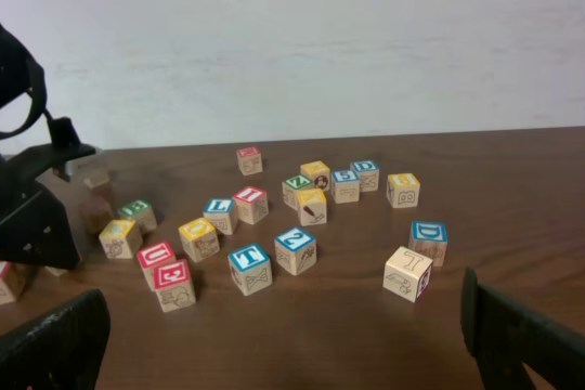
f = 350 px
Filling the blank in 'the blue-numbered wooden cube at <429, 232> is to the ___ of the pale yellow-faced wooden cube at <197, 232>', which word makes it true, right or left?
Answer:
Right
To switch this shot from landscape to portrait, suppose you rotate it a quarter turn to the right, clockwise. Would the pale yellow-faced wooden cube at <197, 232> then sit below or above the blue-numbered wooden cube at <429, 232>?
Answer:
Above
